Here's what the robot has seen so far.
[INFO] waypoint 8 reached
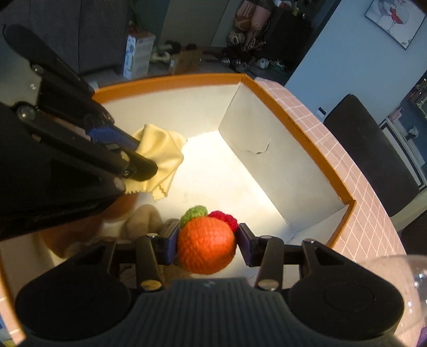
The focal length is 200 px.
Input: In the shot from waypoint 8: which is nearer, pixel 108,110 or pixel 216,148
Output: pixel 108,110
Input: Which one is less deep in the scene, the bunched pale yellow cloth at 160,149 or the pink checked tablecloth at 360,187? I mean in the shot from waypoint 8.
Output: bunched pale yellow cloth
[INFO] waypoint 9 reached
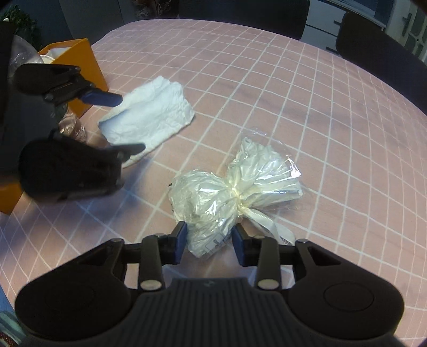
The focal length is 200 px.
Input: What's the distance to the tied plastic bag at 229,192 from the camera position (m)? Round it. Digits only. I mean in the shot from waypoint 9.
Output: 0.14
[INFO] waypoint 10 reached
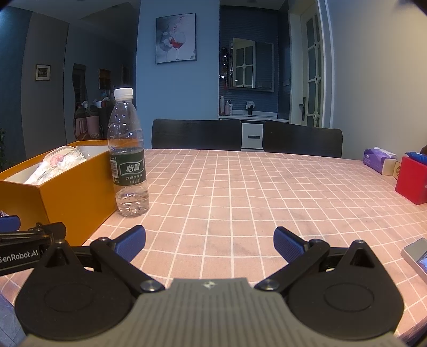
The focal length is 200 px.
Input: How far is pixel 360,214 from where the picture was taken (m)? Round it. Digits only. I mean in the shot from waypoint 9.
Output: 0.20
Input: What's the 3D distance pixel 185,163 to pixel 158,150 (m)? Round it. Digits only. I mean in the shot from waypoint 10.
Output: 0.21
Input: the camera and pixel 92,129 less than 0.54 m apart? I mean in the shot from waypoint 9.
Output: Yep.
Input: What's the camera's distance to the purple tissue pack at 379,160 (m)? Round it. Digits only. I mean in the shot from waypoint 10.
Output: 0.60
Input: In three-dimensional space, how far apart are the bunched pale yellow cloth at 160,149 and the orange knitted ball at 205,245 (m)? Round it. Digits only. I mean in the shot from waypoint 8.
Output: 0.08
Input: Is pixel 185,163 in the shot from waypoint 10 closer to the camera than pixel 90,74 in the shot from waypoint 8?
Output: Yep.
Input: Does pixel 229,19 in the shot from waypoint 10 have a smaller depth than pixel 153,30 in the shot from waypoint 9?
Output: Nope.
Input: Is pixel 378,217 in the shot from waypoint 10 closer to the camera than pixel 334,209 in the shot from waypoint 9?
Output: Nope.
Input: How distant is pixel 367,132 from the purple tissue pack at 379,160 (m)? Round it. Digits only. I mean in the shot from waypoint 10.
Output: 0.29
